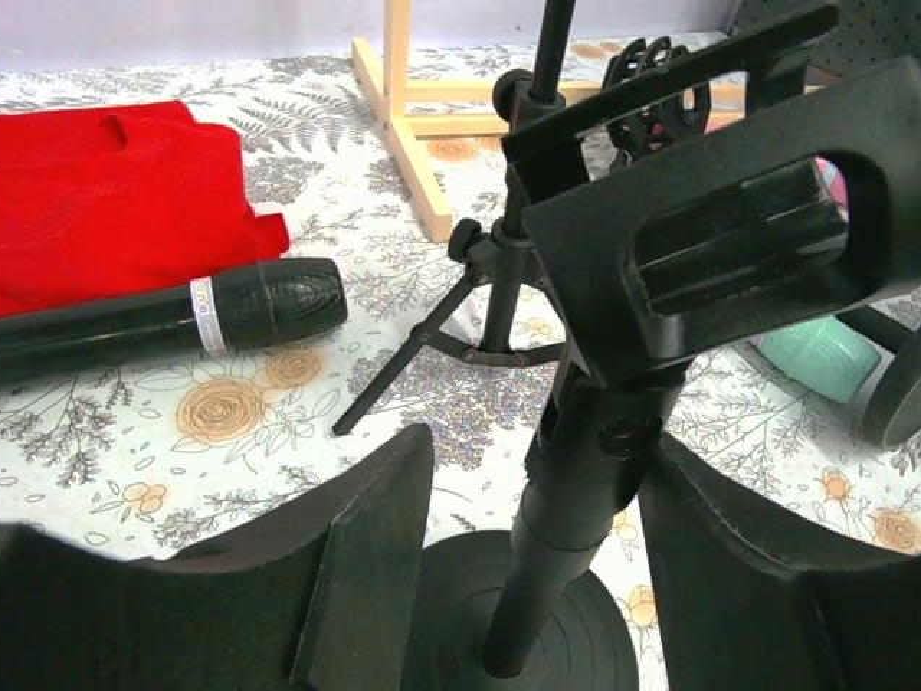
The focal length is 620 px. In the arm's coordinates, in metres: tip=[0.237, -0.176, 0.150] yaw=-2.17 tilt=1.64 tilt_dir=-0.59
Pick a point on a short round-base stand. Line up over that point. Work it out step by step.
Short round-base stand: pixel (582, 655)
Spot straight below the gripper: (478, 625)
Error right in the image ≈ 0.042 m
Error up in the image ≈ -0.008 m
Image right, in the arm's axes = (cos(yaw), sin(yaw)) = (cos(-2.17), sin(-2.17)) = (-0.564, -0.826)
Image up, in the arm's axes = (-sin(yaw), cos(yaw)) = (0.826, -0.564)
Move = error right × image right + error up × image up = 0.042 × (-0.564, -0.826) + (-0.008) × (0.826, -0.564) = (-0.030, -0.030) m
Goal = tip + move = (0.237, -0.176) + (-0.030, -0.030) = (0.207, -0.206) m
Distance to move = √((-0.030)² + (-0.030)²) = 0.042 m
Lined up to begin with (within 0.02 m)? 0.042 ≥ 0.02, so no
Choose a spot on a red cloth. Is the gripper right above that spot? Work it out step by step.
Red cloth: pixel (104, 212)
Spot straight below the gripper: (478, 625)
Error right in the image ≈ -0.222 m
Error up in the image ≈ 0.196 m
Image right, in the arm's axes = (cos(yaw), sin(yaw)) = (cos(-2.17), sin(-2.17)) = (-0.564, -0.826)
Image up, in the arm's axes = (-sin(yaw), cos(yaw)) = (0.826, -0.564)
Move = error right × image right + error up × image up = -0.222 × (-0.564, -0.826) + 0.196 × (0.826, -0.564) = (0.287, 0.073) m
Goal = tip + move = (0.237, -0.176) + (0.287, 0.073) = (0.524, -0.103) m
Distance to move = √(0.287² + 0.073²) = 0.296 m
Lined up (within 0.02 m)? 0.296 ≥ 0.02, so no
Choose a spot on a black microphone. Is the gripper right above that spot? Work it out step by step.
Black microphone: pixel (269, 303)
Spot straight below the gripper: (478, 625)
Error right in the image ≈ -0.116 m
Error up in the image ≈ 0.138 m
Image right, in the arm's axes = (cos(yaw), sin(yaw)) = (cos(-2.17), sin(-2.17)) = (-0.564, -0.826)
Image up, in the arm's axes = (-sin(yaw), cos(yaw)) = (0.826, -0.564)
Move = error right × image right + error up × image up = -0.116 × (-0.564, -0.826) + 0.138 × (0.826, -0.564) = (0.179, 0.018) m
Goal = tip + move = (0.237, -0.176) + (0.179, 0.018) = (0.416, -0.158) m
Distance to move = √(0.179² + 0.018²) = 0.180 m
Lined up (within 0.02 m)? 0.180 ≥ 0.02, so no
